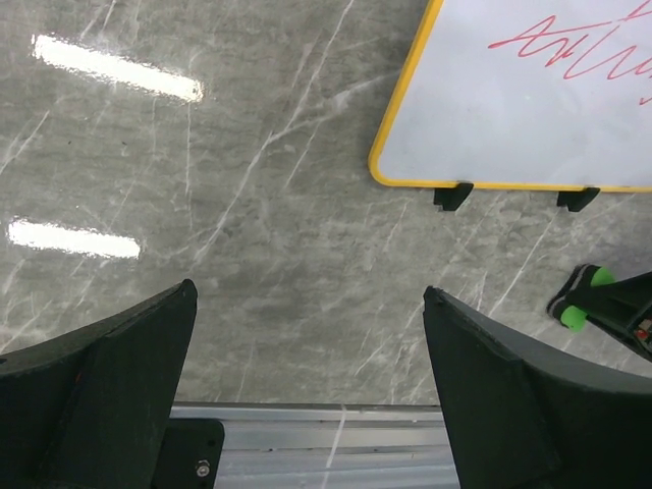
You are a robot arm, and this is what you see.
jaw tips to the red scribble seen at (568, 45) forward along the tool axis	0.18 m
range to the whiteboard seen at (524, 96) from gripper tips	0.23 m
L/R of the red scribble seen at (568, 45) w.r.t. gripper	right
